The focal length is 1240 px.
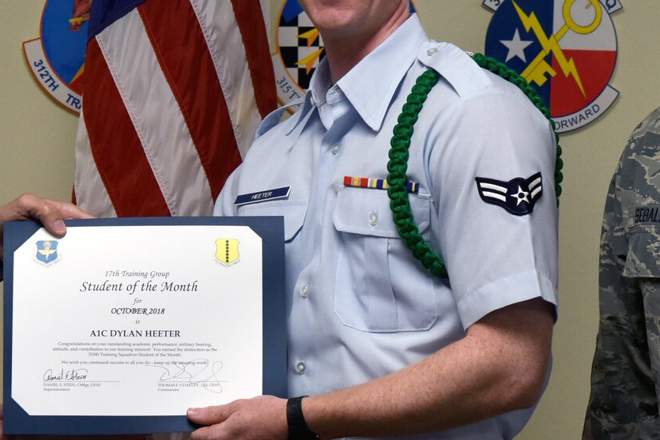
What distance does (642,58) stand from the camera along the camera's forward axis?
277cm

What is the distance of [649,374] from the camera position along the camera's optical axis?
1924 millimetres

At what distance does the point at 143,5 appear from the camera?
2508 mm

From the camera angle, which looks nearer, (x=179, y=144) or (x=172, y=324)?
(x=172, y=324)

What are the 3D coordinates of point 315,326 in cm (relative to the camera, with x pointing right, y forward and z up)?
(-2, 179, -15)

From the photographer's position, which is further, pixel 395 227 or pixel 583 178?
pixel 583 178

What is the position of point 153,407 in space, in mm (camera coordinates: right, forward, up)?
(-248, 1765, -263)

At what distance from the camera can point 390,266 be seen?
173cm

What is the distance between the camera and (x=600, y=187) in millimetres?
2795

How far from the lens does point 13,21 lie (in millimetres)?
2845

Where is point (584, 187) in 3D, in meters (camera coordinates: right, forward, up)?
(0.58, 2.81, 0.07)

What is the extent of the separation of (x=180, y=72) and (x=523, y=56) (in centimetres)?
79

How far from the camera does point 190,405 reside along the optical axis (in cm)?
176

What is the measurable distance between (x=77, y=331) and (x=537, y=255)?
0.66 metres

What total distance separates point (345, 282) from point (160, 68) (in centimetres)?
93

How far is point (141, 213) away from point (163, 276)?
755 mm

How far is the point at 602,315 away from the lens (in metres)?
1.95

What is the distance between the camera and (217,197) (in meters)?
2.34

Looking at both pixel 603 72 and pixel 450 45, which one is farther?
pixel 603 72

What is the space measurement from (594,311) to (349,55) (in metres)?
1.18

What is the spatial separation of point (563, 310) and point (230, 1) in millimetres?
1020
